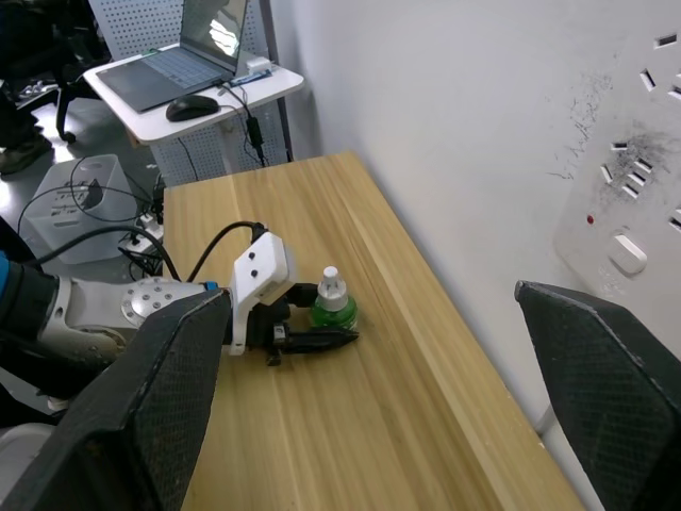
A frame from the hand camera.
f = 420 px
How long would a straight line from pixel x=597, y=33 to pixel x=170, y=444 be in centimetres?
24.3cm
Find the depth of pixel x=399, y=319. (in centimetres)
41.6cm
Along the viewing direction, how far away is pixel x=170, y=444 in centimetres?
6.7cm
I'd like the distance from the camera to pixel x=178, y=361. (in centimetres)
7.2cm
